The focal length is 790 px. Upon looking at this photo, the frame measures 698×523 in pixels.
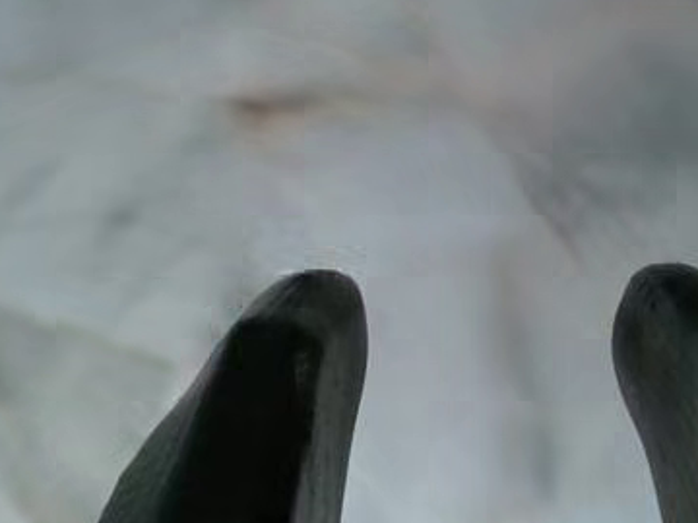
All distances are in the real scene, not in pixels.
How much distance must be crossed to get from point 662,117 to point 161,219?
23.96 inches

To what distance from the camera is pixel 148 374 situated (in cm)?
98.3

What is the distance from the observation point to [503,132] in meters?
0.83

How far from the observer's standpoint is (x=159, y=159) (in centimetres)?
102.6

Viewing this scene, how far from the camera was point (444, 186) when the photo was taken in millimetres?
851

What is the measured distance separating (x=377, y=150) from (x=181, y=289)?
29.7 cm

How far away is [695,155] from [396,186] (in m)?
0.32

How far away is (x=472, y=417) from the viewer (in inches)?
31.75

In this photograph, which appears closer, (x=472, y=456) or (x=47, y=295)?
(x=472, y=456)

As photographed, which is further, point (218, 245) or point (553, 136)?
point (218, 245)

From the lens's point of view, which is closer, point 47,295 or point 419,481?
point 419,481

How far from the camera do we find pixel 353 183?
0.90 metres

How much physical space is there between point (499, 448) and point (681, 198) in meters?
0.32

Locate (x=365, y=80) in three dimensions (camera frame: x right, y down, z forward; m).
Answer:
(0.020, -0.209, 0.909)

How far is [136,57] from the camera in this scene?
3.525 ft

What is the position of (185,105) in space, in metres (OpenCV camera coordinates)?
(-0.206, -0.198, 1.022)

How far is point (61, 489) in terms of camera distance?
102.8 cm

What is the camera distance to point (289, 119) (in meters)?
0.95

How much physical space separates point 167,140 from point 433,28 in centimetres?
37.2

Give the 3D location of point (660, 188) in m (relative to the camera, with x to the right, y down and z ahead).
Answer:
(0.317, -0.073, 0.771)

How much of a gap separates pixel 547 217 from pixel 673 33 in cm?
23.4
